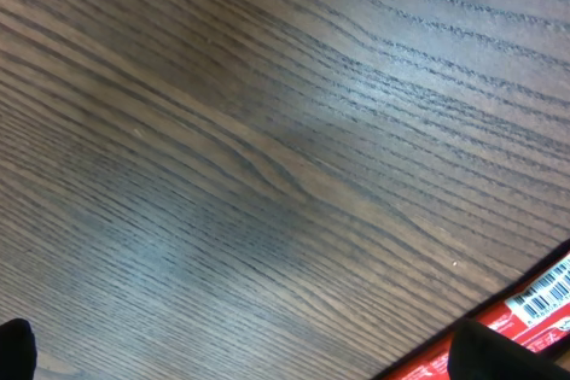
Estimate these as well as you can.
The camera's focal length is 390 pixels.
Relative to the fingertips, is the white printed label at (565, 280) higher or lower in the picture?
higher

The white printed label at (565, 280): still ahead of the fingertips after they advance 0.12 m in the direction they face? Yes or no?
no

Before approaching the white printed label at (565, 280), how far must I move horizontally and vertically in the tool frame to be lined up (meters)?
right: 0.140 m and down: 0.029 m

